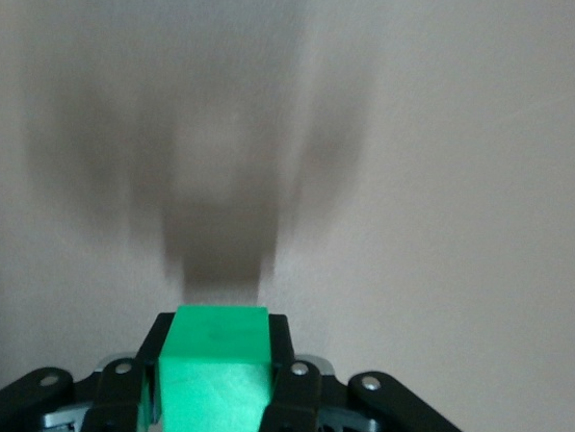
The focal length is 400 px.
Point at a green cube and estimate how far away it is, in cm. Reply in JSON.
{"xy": [215, 361], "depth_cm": 12.0}
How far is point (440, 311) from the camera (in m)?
0.194
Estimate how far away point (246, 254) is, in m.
0.187
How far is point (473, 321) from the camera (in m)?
0.195
